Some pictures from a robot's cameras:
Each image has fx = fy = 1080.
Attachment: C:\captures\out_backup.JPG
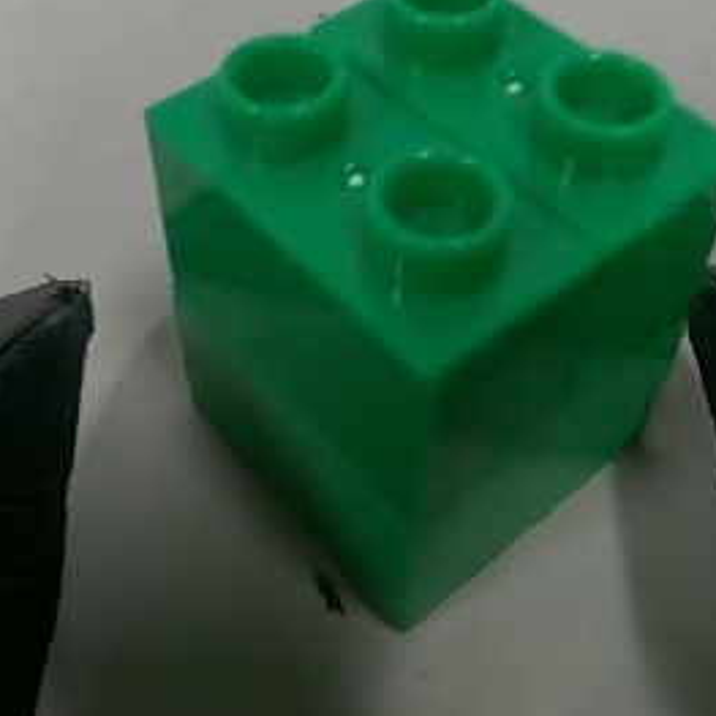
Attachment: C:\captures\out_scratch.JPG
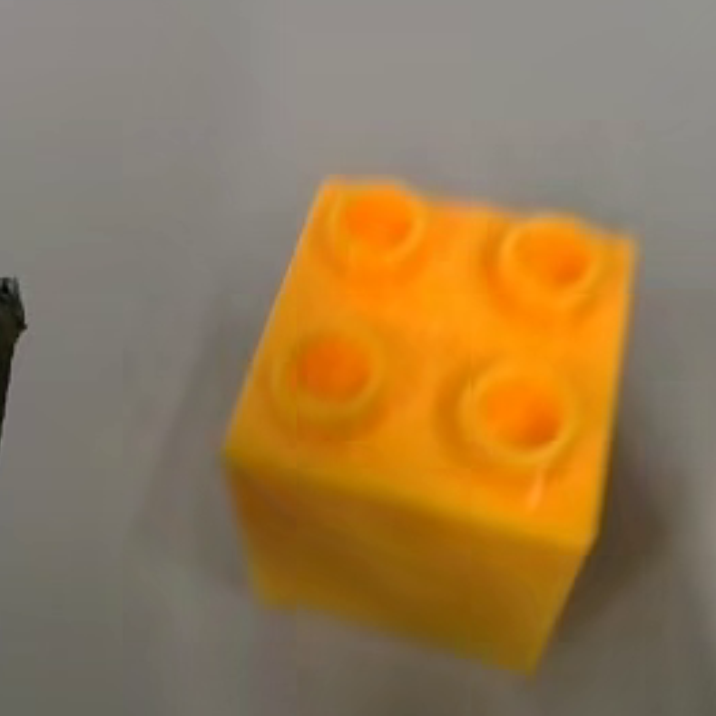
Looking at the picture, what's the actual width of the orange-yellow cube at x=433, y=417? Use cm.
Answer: Roughly 3.5 centimeters.
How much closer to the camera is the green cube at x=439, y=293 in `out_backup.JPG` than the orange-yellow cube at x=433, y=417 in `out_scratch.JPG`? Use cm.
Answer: 3.1 centimeters.
